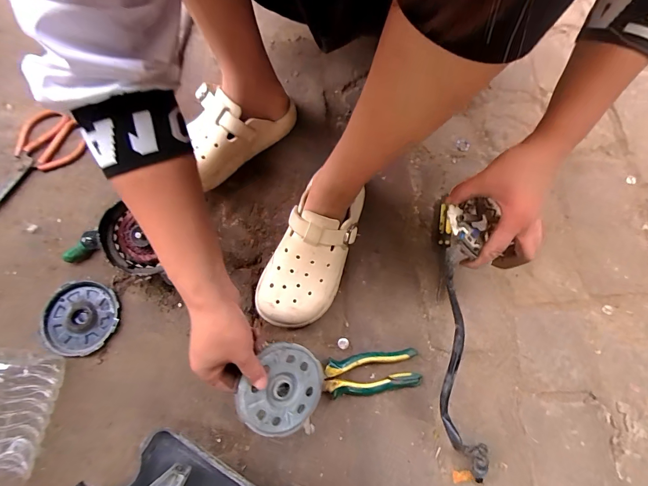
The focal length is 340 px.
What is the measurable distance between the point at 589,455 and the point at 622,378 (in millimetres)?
118

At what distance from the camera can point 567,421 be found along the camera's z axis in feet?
1.537

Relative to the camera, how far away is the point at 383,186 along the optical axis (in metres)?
0.555

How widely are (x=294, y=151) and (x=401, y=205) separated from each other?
197 millimetres

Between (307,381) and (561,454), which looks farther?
(561,454)

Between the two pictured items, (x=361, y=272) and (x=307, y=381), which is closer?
(x=307, y=381)

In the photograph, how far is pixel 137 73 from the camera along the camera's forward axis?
245 millimetres

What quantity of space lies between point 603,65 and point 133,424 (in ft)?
2.214

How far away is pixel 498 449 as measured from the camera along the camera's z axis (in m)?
0.455

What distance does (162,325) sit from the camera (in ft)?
1.619

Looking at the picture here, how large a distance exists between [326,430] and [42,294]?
45.2 centimetres

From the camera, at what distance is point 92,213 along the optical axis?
0.542 metres

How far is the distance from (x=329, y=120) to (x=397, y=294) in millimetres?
320

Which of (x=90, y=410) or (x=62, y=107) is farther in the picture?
(x=90, y=410)

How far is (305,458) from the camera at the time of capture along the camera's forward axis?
0.453 meters

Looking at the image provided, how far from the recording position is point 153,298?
505 millimetres

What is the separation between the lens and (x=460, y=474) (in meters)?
0.444

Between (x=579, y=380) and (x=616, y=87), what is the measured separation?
0.386 metres

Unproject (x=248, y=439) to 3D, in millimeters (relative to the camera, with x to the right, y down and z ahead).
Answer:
(-101, 264, 460)

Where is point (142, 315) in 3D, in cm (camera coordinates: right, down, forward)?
(-26.4, 10.5, 49.7)

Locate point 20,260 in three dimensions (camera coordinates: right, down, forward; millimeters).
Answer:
(-460, 26, 520)

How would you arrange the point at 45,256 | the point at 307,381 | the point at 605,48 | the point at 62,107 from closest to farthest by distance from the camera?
the point at 62,107, the point at 605,48, the point at 307,381, the point at 45,256

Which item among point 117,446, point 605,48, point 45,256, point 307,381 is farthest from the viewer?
point 45,256
